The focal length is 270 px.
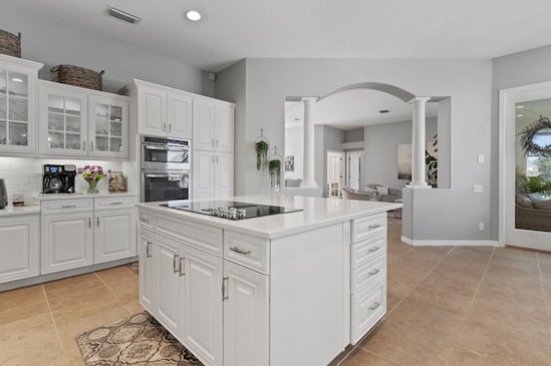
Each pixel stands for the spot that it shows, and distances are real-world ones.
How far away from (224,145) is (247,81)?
3.42 ft

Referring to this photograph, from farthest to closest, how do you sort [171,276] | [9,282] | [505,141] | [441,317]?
[505,141], [9,282], [441,317], [171,276]

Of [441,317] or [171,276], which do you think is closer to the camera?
[171,276]

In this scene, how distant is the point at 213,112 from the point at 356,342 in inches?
134

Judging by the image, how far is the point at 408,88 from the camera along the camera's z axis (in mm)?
4244

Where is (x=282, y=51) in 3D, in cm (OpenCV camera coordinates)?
(10, -191, 392)

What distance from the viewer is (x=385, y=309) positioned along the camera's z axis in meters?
2.09

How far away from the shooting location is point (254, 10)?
2.92 m

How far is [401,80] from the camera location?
4.22 metres

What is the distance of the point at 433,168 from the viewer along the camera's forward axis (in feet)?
23.5

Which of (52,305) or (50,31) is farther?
(50,31)

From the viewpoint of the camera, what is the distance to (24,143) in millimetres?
2715

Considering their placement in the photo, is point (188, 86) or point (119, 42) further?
point (188, 86)

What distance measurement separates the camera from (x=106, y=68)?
3542mm

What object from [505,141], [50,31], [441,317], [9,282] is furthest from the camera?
[505,141]

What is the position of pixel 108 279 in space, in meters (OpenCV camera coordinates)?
(-1.76, 1.01, 2.92)

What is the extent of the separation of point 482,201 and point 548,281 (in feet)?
5.24

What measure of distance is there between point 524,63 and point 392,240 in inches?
126

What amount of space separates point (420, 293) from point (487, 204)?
2614 mm

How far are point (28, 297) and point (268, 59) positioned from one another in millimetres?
3966

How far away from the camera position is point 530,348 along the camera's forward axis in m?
1.79

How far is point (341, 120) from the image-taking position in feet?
27.7

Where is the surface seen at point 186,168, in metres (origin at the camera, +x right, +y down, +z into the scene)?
(-1.22, -0.20, 3.74)
